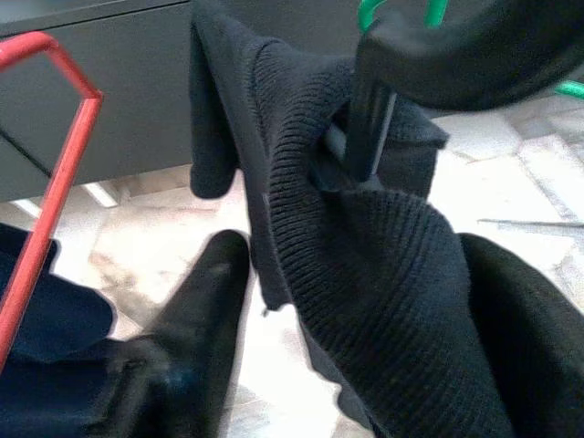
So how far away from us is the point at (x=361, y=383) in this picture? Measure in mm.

62 millimeters, roughly.

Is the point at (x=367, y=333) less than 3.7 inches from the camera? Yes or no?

yes

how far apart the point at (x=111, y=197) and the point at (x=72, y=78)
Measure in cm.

Approximately 83.3 centimeters.

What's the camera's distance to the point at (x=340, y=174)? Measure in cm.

Its depth is about 7.6 centimeters.

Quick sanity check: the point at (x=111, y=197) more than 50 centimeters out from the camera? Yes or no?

yes

